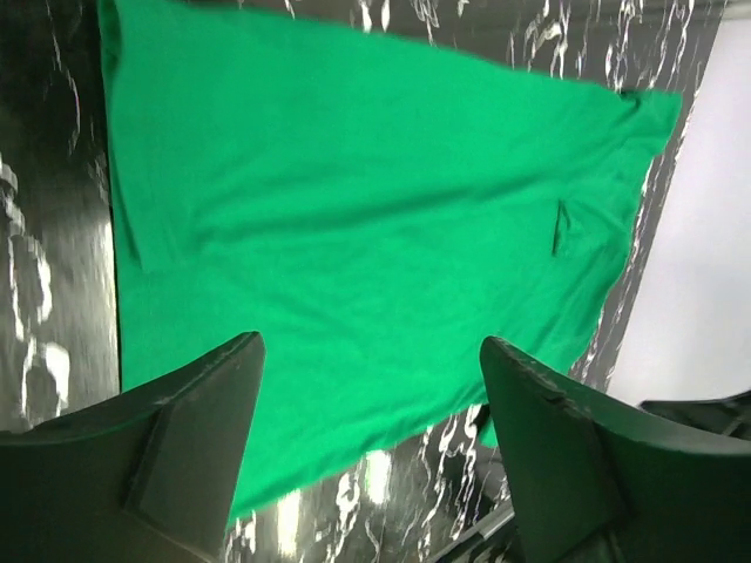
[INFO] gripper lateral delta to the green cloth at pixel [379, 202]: 0.1 in to the right.
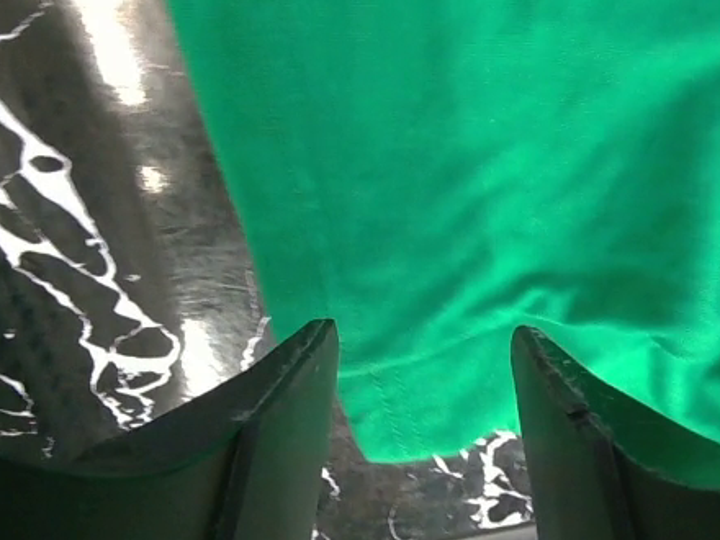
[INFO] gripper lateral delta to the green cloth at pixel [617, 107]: 1.8 in to the right.
